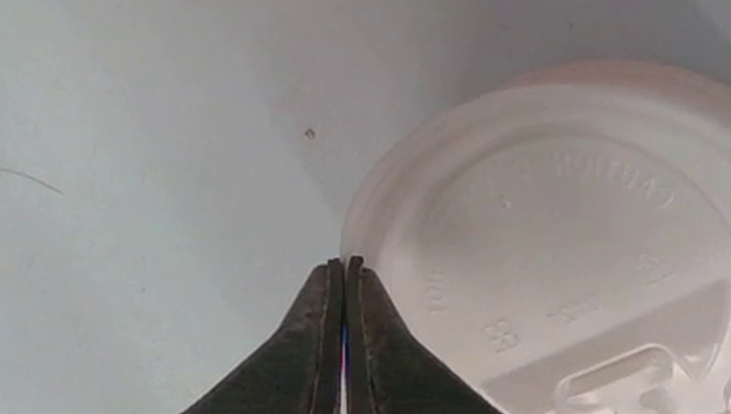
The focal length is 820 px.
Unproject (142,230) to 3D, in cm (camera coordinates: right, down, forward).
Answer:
(-6.6, 0.7, 23.7)

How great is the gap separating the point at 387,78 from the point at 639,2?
2.30 inches

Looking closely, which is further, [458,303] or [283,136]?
[283,136]

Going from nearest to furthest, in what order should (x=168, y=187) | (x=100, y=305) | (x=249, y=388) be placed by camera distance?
1. (x=249, y=388)
2. (x=168, y=187)
3. (x=100, y=305)

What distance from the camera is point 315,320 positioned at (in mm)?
114

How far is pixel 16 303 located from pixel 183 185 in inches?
3.49

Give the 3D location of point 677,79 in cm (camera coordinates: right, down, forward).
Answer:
(6.0, -2.5, 15.8)

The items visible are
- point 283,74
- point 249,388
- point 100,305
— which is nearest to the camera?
point 249,388

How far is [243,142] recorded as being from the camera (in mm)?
214

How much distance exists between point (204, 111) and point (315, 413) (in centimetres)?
14.5

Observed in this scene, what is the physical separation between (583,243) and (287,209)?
0.08 meters

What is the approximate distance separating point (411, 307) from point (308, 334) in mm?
58

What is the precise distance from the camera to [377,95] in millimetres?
194

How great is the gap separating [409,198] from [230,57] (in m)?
0.07

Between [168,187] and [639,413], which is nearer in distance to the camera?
[639,413]

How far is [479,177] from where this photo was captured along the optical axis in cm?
16.1

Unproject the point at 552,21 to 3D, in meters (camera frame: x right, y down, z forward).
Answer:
(0.039, -0.039, 0.171)

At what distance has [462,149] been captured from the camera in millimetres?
158

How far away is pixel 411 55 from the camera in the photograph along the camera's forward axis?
18.7cm

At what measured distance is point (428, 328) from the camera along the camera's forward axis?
0.17 meters

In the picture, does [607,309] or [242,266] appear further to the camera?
[242,266]

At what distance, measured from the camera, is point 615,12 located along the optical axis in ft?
0.54

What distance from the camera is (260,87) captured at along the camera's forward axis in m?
0.21
